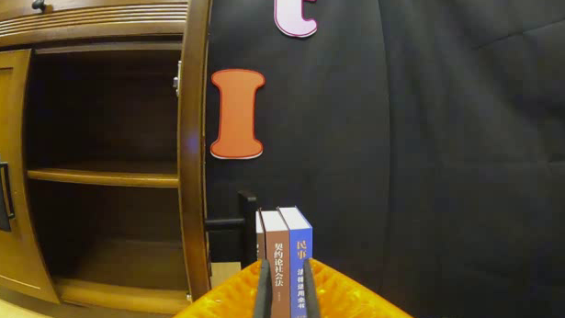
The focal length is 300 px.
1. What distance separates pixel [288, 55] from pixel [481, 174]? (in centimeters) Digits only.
74.5
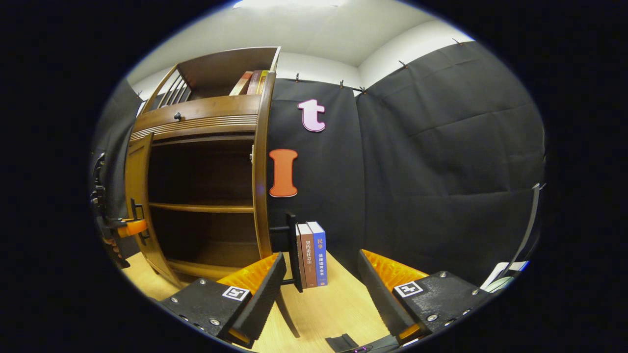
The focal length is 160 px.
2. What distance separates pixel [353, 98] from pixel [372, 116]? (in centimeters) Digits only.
26.2
